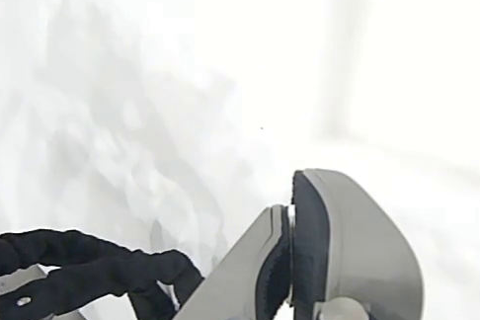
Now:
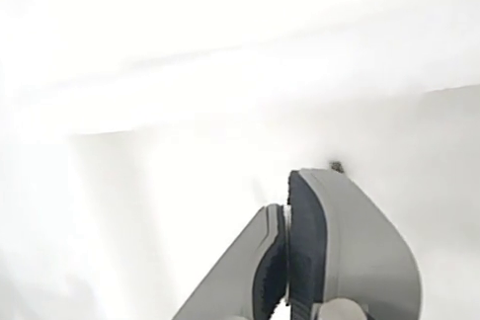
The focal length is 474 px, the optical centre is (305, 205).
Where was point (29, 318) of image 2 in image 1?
[142, 108]
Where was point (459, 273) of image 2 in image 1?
out of view
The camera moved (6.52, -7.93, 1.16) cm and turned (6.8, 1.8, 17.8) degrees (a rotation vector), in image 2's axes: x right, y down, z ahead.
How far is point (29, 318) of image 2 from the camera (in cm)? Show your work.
In image 1: (142, 108)
Lens distortion: small
With the camera's turn undone = (142, 108) rotated by (-6.8, -1.8, -17.8) degrees = (114, 220)
Disparity in y = 220 - 318 = -98 px
Pixels from centre = 220 - 205 = 15 px
Depth = (focal length * move down - pixels from centre * move ahead) / disparity = (474 * (-7.93) - 15 * 1.16) / (-98) = (-3758.82 - 17.4) / (-98) = -3776.22 / (-98) = 38.5 cm
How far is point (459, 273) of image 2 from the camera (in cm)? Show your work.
In image 1: out of view, so can't triangulate
Depth by eye ~ 15.9 cm
